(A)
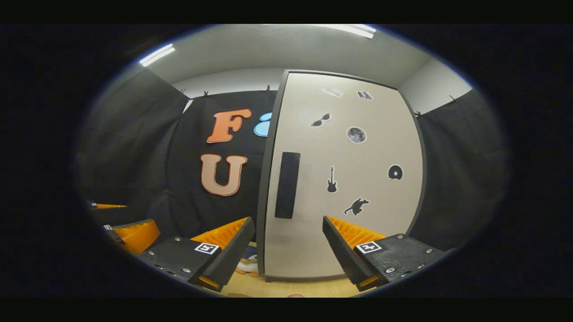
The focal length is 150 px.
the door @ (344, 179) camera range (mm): 263
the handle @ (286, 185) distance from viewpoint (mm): 261
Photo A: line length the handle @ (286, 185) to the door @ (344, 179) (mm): 114
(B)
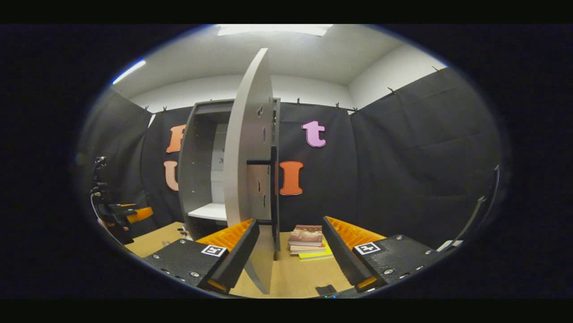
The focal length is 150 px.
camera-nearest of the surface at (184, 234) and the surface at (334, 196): surface at (184, 234)
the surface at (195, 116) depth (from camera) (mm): 552
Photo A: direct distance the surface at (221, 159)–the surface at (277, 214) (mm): 546
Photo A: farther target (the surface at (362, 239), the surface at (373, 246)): surface at (362, 239)
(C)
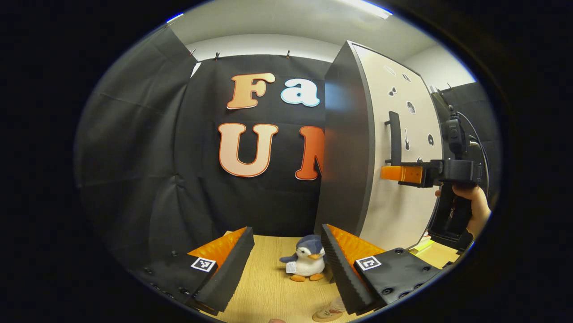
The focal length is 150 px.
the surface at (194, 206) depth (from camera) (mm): 694
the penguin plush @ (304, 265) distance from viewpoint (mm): 351
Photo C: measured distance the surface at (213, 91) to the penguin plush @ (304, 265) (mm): 1112
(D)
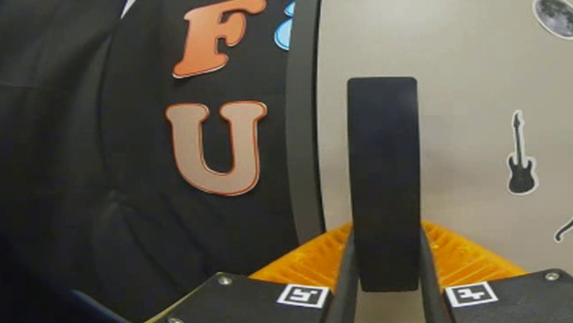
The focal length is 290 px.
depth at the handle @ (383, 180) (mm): 113
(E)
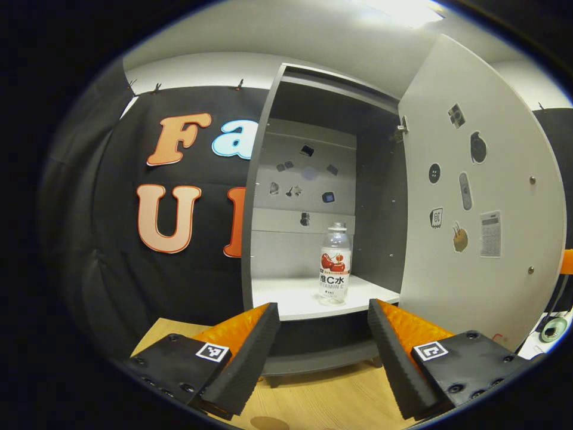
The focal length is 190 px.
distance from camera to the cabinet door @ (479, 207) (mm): 191
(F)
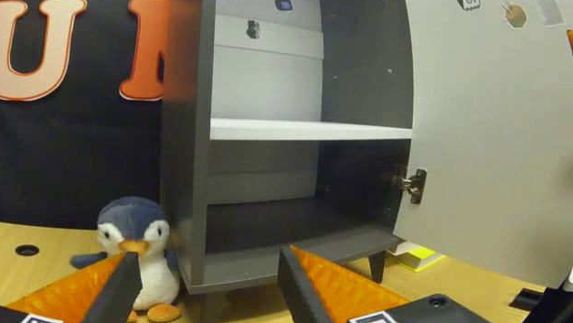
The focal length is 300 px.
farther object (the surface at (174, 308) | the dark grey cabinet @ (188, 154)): surface at (174, 308)
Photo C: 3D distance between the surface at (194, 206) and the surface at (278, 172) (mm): 555
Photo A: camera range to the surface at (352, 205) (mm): 249
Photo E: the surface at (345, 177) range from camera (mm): 666
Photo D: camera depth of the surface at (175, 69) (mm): 574
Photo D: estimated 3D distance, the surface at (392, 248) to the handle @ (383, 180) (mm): 37
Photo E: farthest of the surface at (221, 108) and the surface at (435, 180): surface at (221, 108)
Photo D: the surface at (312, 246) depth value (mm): 121
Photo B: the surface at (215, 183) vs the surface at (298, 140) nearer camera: surface at (215, 183)
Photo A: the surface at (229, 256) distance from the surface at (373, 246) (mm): 98
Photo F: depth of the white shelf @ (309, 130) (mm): 329
